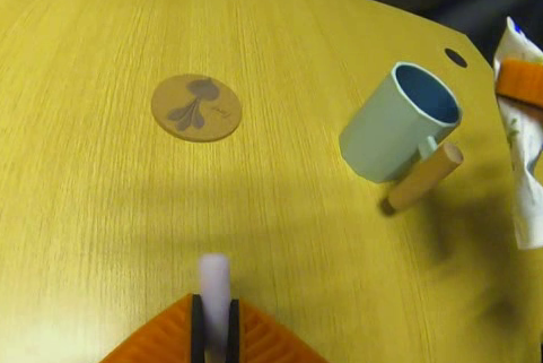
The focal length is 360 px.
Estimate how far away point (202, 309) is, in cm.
13.0
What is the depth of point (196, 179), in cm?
24.6
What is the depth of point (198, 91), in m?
0.291
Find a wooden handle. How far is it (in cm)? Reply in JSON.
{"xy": [423, 176], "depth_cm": 21.3}
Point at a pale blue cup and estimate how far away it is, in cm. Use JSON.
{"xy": [400, 123], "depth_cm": 22.7}
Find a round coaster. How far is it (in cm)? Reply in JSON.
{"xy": [195, 106], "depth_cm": 28.0}
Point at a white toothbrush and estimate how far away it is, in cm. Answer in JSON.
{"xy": [212, 277], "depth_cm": 13.7}
